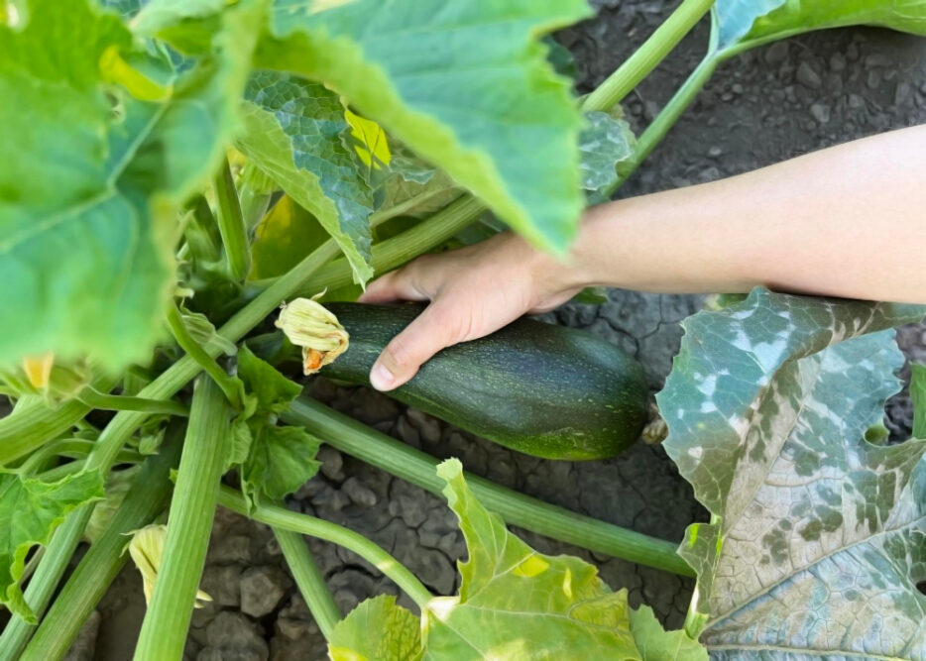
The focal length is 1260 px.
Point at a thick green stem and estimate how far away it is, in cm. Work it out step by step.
Location: (485, 490)
Edge pixels: (286, 412), (690, 573)
Apparent size = sqrt((690 - 286)^2 + (573 - 412)^2) = 435 px
Real size: about 30.6 cm
Distance = focal length * real size / apparent size = 1260 * 30.6 / 435 = 88.6 cm
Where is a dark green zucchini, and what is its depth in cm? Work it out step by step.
Location: (512, 384)
Edge pixels: (327, 306), (645, 416)
Apparent size = sqrt((645 - 327)^2 + (416 - 306)^2) = 336 px
Real size: about 23.3 cm
Distance = focal length * real size / apparent size = 1260 * 23.3 / 336 = 87.4 cm
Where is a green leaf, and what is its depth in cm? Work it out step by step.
Location: (310, 157)
Edge pixels: (259, 71), (372, 274)
Apparent size = sqrt((372 - 259)^2 + (274 - 71)^2) = 232 px
Real size: about 12.7 cm
Distance = focal length * real size / apparent size = 1260 * 12.7 / 232 = 69.0 cm
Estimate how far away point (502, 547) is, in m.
0.721
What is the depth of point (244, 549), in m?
0.941
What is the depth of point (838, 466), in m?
0.803
